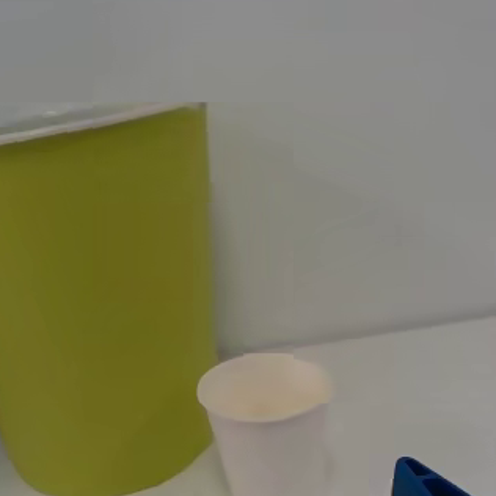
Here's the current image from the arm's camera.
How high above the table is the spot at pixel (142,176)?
Approximately 19.9 cm
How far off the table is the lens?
Approximately 24.8 cm
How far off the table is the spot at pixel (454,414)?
Approximately 0.0 cm
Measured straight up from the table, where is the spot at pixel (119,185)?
Approximately 19.7 cm
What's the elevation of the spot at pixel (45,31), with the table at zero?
Approximately 28.8 cm
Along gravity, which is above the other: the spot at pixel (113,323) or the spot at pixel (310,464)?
The spot at pixel (113,323)
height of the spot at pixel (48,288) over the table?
Approximately 14.9 cm
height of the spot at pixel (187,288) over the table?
Approximately 12.5 cm
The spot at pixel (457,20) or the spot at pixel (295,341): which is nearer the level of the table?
The spot at pixel (295,341)
